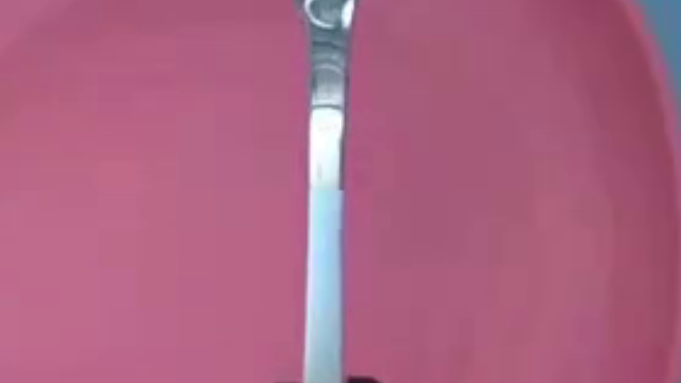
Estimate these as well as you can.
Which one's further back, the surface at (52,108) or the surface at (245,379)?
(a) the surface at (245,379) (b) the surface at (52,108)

(b)

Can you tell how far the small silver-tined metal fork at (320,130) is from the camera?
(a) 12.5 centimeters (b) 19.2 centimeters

(a)

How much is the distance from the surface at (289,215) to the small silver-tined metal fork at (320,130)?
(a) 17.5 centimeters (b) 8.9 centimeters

(b)

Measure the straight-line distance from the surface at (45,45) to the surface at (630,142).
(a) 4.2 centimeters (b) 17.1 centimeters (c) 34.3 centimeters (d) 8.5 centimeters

(b)

